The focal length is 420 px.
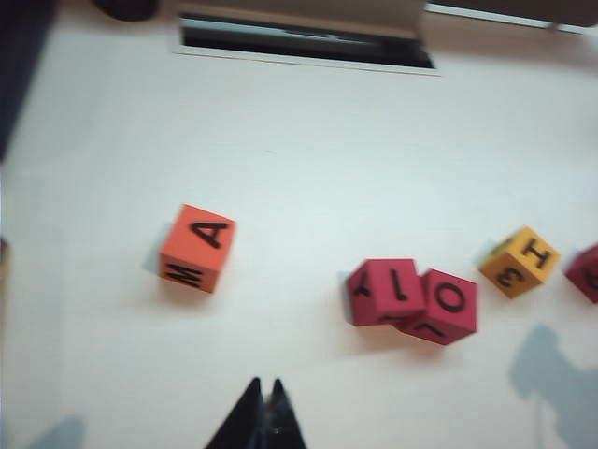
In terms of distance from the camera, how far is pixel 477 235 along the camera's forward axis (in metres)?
0.508

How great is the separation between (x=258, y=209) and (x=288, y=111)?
0.149m

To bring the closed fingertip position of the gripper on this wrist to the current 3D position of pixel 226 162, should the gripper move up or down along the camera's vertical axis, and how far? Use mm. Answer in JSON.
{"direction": "up", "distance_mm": 107}

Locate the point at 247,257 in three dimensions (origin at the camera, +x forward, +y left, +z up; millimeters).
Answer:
(411, 58, -31)

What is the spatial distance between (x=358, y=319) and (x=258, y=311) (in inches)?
3.70

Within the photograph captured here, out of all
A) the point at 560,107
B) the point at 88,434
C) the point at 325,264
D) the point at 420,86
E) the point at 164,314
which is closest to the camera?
the point at 88,434

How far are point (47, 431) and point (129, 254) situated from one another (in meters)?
0.147

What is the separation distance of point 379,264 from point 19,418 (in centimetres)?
30.3

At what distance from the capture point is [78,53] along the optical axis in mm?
477

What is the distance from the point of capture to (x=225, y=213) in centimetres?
42.8

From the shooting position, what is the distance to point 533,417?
0.412 metres

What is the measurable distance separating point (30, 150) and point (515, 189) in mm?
563

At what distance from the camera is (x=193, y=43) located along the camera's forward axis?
0.535 metres

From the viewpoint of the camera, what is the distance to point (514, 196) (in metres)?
0.557

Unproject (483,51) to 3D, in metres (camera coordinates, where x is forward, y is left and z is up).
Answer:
(0.709, -0.293, 0.289)

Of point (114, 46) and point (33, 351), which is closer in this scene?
point (33, 351)

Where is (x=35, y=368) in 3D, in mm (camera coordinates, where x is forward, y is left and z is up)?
(319, 204, -107)

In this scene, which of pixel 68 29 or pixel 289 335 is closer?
pixel 289 335

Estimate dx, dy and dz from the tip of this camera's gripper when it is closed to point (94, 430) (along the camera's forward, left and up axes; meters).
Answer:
(0.215, 0.145, -0.111)

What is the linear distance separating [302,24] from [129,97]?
281 mm

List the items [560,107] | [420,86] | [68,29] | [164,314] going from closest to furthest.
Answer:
[164,314] < [68,29] < [420,86] < [560,107]

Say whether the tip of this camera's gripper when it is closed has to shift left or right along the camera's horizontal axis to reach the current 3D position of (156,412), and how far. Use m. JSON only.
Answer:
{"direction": "left", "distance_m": 0.106}

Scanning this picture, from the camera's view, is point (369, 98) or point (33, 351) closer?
point (33, 351)

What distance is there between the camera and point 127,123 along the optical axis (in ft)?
1.474

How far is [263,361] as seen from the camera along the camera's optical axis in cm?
36.8

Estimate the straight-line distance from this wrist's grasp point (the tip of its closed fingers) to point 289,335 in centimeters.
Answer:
29.7

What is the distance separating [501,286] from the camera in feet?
1.552
